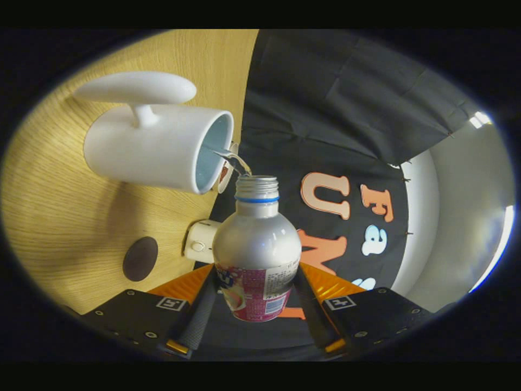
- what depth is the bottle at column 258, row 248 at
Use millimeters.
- In camera coordinates, the bottle at column 258, row 248 has a depth of 100 mm.
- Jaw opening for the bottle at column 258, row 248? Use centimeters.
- Edge to edge, the bottle at column 258, row 248 spans 5.8 cm.
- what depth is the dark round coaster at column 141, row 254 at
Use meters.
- The range from the camera to the dark round coaster at column 141, row 254 is 0.223 m.
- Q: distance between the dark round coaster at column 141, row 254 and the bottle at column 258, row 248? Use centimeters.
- In the real scene, the dark round coaster at column 141, row 254 and the bottle at column 258, row 248 are separated by 22.0 cm, point to point.
